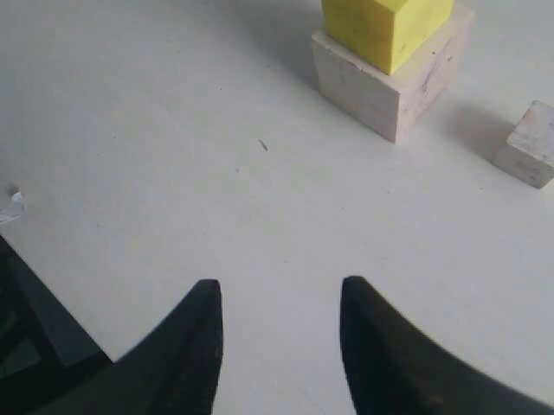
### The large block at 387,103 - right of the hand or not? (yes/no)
Yes

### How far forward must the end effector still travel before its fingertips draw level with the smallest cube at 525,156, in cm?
17.9 cm

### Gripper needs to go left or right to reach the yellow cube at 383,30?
Right

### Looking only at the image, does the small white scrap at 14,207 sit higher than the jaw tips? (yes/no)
Yes

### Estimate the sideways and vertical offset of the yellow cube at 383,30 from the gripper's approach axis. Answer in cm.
Right by 6.4 cm / up by 7.4 cm

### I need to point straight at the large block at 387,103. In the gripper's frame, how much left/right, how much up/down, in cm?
Right by 8.1 cm / up by 2.6 cm

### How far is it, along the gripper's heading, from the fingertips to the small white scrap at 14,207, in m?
0.289 m

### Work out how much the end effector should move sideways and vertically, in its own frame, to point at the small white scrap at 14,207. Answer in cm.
Left by 25.2 cm / down by 8.8 cm

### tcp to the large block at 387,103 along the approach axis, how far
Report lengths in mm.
206 mm

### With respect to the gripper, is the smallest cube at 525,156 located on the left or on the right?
Right

